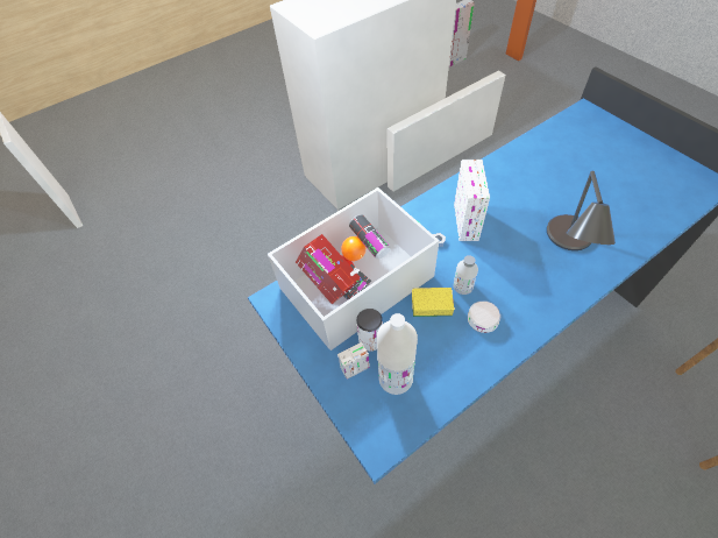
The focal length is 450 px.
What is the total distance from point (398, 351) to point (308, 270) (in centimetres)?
37.2

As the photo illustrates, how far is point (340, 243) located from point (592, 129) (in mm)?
1068

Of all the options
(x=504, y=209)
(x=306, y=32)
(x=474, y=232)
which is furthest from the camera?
(x=306, y=32)

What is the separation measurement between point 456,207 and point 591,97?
0.815 m

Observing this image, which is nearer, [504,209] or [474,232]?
[474,232]

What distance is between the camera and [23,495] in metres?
1.802

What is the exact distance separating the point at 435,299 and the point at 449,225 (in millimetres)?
312

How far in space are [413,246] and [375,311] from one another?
11.03 inches

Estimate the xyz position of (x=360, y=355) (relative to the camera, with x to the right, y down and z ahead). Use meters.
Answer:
(0.003, 0.214, 1.119)

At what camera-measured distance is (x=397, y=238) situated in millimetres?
1395

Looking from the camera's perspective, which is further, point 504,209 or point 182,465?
point 182,465

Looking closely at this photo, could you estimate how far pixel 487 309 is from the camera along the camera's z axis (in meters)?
1.235

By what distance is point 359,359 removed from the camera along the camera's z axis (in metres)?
1.120

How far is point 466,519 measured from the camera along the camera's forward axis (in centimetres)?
166.7

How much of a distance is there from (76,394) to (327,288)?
1.537m

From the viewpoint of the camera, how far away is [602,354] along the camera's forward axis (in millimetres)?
2002

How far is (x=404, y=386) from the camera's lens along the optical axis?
1.111m

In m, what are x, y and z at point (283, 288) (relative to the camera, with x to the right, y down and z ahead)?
(-0.217, 0.055, 1.302)

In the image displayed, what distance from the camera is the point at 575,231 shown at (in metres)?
1.155

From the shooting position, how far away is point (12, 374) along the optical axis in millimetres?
2106

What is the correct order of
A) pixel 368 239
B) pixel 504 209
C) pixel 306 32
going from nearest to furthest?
pixel 368 239 < pixel 504 209 < pixel 306 32

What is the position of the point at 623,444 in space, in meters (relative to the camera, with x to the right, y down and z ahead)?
(1.042, 0.692, 1.785)

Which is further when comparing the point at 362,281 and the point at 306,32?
the point at 306,32
